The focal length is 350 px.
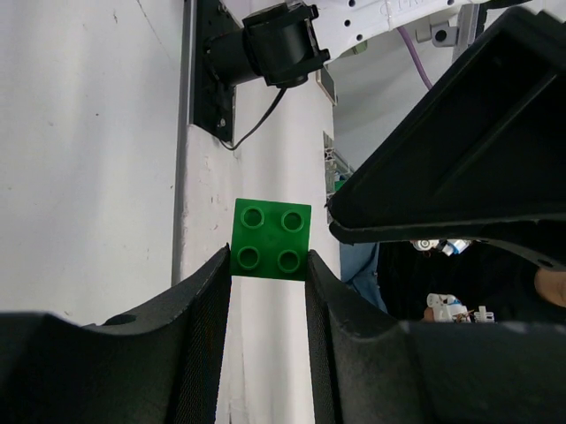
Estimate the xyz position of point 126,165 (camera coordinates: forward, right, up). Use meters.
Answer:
(0.324, -0.146, 0.046)

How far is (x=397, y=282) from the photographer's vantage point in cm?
101.5

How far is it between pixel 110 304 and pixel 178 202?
0.133 metres

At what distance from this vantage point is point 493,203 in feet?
0.369

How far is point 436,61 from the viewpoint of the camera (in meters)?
1.074

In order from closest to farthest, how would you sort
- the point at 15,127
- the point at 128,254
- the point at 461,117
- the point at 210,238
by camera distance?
the point at 461,117 < the point at 15,127 < the point at 128,254 < the point at 210,238

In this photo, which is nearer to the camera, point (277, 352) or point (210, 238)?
point (210, 238)

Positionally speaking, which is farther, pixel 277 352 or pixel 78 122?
pixel 277 352

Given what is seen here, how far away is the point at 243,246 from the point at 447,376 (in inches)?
4.45

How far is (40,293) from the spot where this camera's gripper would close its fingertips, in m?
0.195

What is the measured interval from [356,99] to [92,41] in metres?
1.080

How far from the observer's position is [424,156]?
117mm

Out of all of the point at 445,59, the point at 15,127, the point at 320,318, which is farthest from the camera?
the point at 445,59

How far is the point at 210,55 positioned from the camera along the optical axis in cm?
42.7

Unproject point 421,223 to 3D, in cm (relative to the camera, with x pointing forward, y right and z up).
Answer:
(11.7, 4.7, -0.3)

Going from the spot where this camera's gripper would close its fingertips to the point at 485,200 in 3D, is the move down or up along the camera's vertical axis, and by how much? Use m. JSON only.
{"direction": "up", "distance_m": 0.022}

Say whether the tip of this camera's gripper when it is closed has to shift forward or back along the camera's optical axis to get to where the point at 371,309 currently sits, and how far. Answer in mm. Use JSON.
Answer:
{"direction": "back", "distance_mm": 65}

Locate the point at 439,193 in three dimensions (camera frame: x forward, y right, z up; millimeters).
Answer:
(116, 53, 7)

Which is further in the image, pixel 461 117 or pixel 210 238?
pixel 210 238

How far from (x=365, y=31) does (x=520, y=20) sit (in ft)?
1.006

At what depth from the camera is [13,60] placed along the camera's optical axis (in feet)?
0.796

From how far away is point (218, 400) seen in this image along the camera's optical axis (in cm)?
40.8

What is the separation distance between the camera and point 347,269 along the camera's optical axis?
1.023 metres

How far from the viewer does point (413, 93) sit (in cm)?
122.6

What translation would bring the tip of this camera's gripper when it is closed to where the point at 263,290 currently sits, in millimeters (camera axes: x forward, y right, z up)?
(405, -24, -104)

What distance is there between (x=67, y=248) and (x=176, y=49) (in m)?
0.264

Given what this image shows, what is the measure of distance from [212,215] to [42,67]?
0.739 ft
